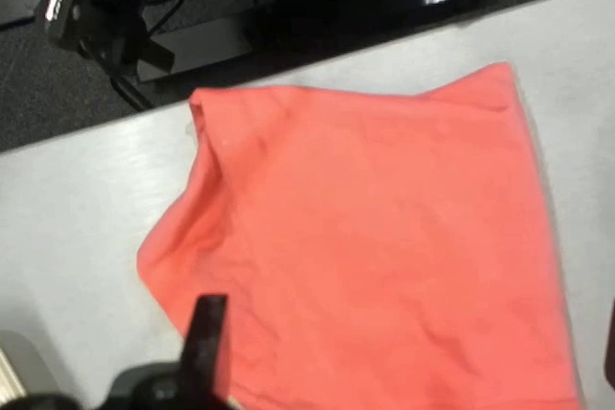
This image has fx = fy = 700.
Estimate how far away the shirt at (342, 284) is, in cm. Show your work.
Physical span ≈ 25.7 cm
Edges: (156, 301), (559, 266)
Apparent span = sqrt((559 - 156)^2 + (301 - 266)^2) = 405 px
Distance from the camera = focal length * physical span / apparent span = 700 * 25.7 / 405 = 44.4 cm
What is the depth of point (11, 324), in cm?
49.9
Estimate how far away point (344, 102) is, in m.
0.42
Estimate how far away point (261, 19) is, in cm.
112.1
